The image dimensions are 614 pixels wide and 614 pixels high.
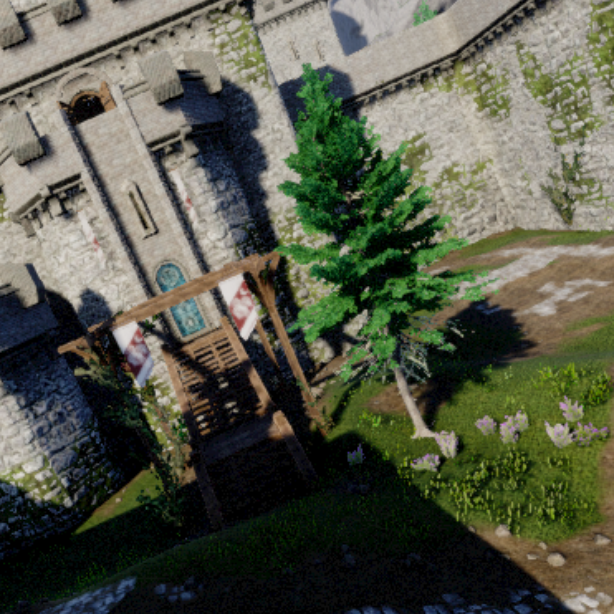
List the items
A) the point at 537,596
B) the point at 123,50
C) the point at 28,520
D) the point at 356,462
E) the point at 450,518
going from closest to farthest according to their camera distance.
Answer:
the point at 537,596
the point at 450,518
the point at 356,462
the point at 28,520
the point at 123,50

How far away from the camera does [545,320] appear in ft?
80.0

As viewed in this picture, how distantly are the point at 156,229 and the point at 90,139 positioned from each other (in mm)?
5058

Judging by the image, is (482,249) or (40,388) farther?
(482,249)

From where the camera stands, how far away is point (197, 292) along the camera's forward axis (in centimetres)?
1727

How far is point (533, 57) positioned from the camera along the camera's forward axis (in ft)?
117

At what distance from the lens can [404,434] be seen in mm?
17246

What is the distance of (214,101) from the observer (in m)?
27.9

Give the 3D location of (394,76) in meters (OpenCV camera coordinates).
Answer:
(5.73, -15.64, 40.09)

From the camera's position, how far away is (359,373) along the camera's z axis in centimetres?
2478

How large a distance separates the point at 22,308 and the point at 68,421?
18.1 feet

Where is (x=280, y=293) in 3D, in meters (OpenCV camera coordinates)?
(-1.58, -0.60, 29.42)

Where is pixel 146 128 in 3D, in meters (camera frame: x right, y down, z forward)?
(-7.64, -8.27, 25.20)

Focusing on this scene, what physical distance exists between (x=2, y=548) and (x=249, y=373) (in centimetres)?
1392

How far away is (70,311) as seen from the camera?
2831cm

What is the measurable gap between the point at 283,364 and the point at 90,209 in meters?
12.5

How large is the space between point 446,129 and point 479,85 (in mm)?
3351

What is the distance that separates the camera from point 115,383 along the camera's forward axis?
16598 millimetres

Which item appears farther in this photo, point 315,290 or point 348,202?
point 315,290

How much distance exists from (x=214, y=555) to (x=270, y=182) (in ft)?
76.1

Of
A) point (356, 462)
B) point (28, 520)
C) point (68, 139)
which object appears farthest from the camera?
point (68, 139)

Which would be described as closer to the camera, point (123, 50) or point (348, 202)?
point (348, 202)

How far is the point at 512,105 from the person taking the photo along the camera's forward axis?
1525 inches
